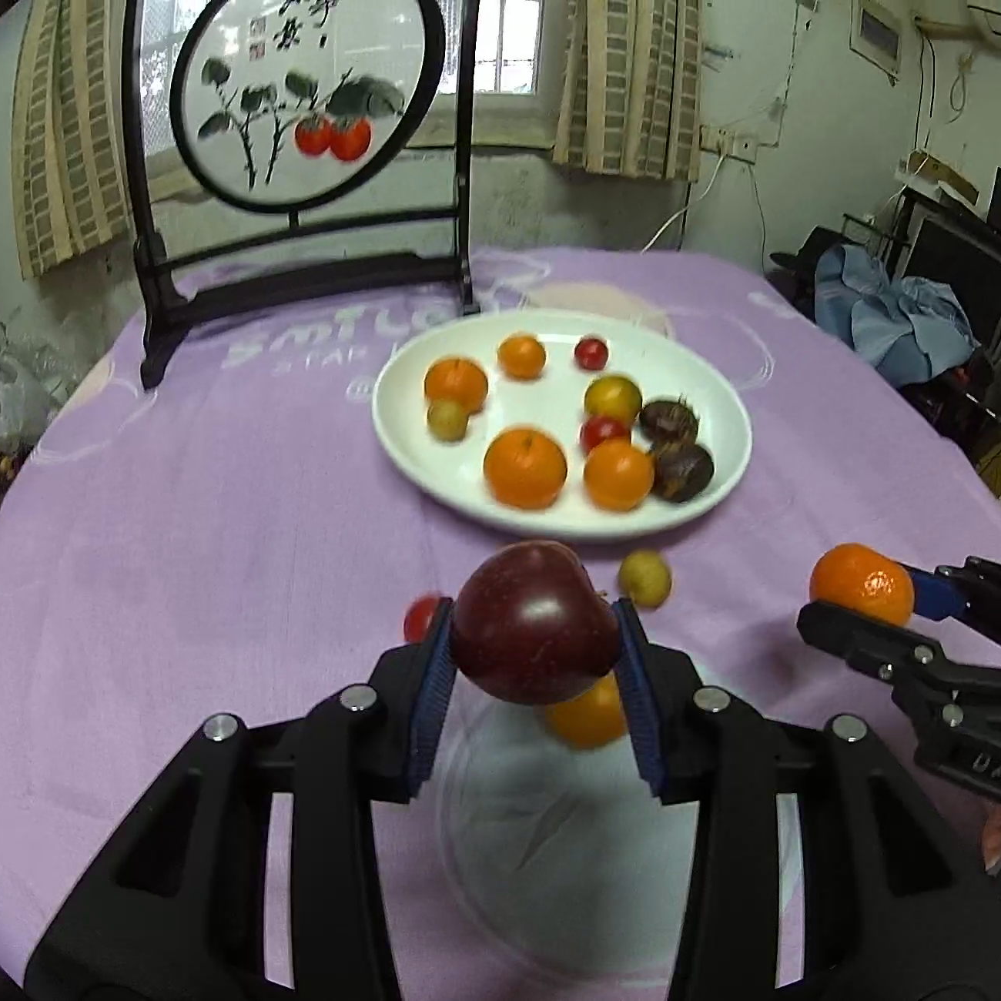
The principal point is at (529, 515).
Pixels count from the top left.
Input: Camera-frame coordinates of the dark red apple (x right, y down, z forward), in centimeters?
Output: (0.1, 2.7, 9.3)
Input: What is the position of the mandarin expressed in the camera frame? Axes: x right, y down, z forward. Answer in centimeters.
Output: (11.4, 3.3, 13.2)
